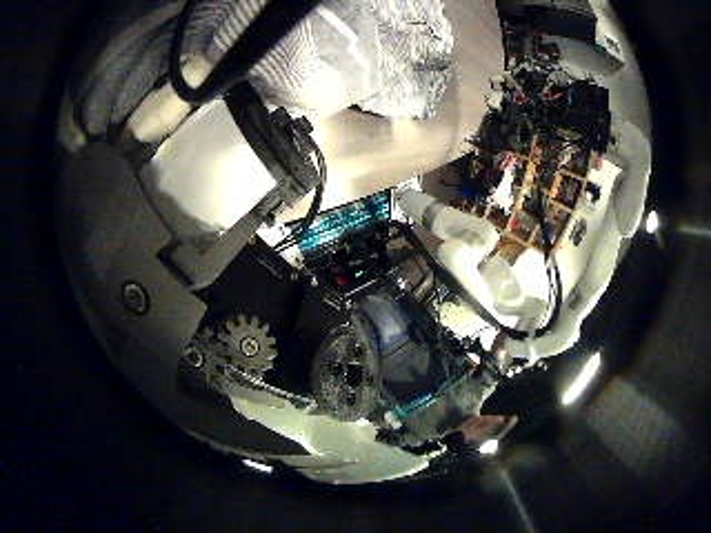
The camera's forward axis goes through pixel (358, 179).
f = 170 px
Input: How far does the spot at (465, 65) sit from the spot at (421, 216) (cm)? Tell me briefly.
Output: approx 49.4 cm
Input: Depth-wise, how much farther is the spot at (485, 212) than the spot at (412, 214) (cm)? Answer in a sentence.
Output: Depth difference is 160.3 cm.
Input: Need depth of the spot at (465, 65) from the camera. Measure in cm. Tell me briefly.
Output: Depth: 40.1 cm.
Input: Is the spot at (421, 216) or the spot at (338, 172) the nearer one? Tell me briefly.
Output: Should be the spot at (338, 172).
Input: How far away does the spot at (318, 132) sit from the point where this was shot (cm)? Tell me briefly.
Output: About 28.7 cm.
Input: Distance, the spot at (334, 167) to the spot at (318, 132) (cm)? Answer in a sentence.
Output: My estimate is 7.5 cm.
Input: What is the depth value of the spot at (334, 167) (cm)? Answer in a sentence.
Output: The depth is 32.4 cm.
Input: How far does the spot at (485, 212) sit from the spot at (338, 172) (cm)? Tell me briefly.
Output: Just about 266.3 cm.
